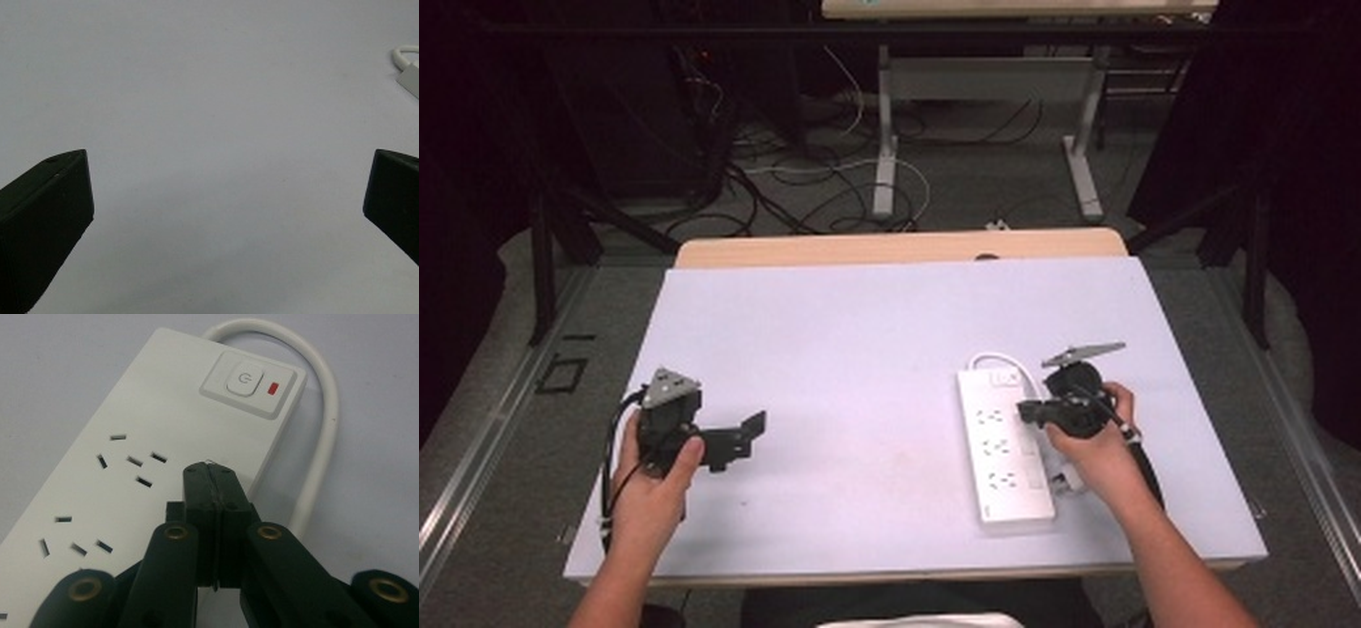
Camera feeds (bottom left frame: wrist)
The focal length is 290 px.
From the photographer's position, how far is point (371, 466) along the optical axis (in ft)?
0.471

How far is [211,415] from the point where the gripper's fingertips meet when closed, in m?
0.037

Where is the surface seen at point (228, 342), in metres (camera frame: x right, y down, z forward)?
(0.011, -0.081, 0.179)

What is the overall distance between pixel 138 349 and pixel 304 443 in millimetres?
121

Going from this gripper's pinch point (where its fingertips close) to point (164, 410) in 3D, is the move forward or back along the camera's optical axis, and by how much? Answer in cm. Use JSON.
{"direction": "forward", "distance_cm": 2.2}

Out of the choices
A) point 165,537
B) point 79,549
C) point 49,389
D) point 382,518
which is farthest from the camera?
point 49,389

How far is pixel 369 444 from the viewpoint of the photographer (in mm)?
148

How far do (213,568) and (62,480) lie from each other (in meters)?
0.086

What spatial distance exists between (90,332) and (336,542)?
202 mm

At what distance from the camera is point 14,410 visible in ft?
0.572

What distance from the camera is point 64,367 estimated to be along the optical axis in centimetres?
18.5

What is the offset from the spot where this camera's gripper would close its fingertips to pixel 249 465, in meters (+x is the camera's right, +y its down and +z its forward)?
(0.019, -0.009, 0.009)

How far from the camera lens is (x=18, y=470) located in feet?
0.515

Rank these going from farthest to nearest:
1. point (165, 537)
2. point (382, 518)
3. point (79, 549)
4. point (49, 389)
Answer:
1. point (49, 389)
2. point (382, 518)
3. point (79, 549)
4. point (165, 537)

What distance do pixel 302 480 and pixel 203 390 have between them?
0.065 metres

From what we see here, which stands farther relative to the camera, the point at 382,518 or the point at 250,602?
the point at 382,518

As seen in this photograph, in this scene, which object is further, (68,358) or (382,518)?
(68,358)

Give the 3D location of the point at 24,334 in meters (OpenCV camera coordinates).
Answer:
(-0.140, -0.104, 0.201)

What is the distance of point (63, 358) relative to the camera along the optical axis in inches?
7.38

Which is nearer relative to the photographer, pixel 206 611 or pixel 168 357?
pixel 206 611

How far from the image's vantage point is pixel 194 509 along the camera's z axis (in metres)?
0.077

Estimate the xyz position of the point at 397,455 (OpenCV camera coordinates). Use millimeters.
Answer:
(89, -7, 144)

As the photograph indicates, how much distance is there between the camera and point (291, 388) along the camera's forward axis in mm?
133

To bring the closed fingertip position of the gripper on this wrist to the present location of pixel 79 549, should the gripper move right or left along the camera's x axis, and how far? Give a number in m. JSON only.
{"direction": "left", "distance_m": 0.052}

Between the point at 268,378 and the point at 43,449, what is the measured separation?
13.2cm

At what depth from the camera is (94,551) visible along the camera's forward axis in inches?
4.43
